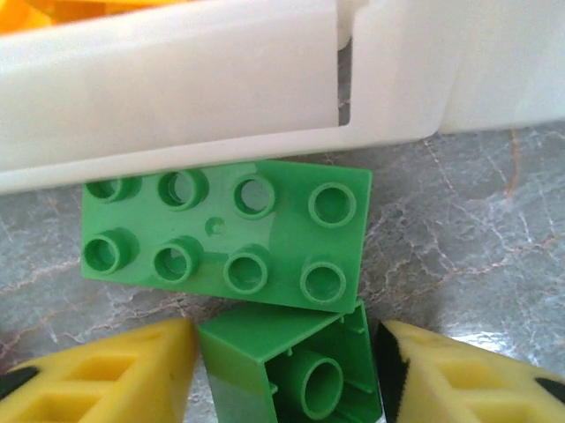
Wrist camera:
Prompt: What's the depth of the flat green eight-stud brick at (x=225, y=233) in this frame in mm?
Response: Roughly 75 millimetres.

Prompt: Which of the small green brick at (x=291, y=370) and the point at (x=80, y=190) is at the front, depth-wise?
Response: The small green brick at (x=291, y=370).

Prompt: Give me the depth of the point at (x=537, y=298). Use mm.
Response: Roughly 89 millimetres.

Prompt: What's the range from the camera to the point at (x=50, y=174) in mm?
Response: Roughly 64 millimetres.

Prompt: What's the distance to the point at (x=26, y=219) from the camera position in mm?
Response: Roughly 101 millimetres.

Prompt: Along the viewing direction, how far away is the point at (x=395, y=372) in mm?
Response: Roughly 85 millimetres.

